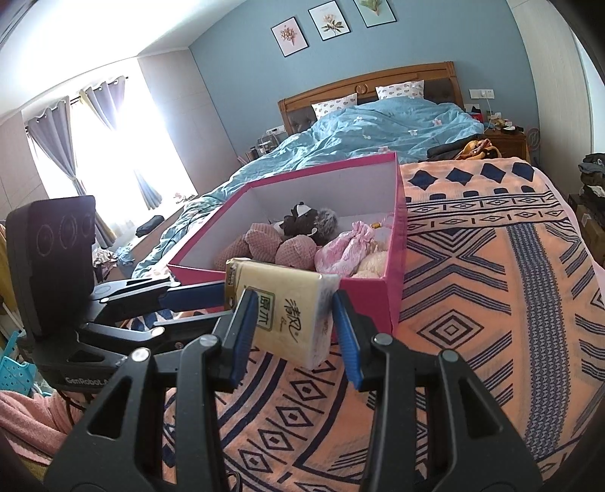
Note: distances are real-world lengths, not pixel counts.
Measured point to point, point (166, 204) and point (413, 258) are 105.0 inches apart.
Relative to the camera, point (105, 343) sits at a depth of 3.4 inches.
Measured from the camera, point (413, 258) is 10.8 inches away.
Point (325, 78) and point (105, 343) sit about 93.9 inches from each other.
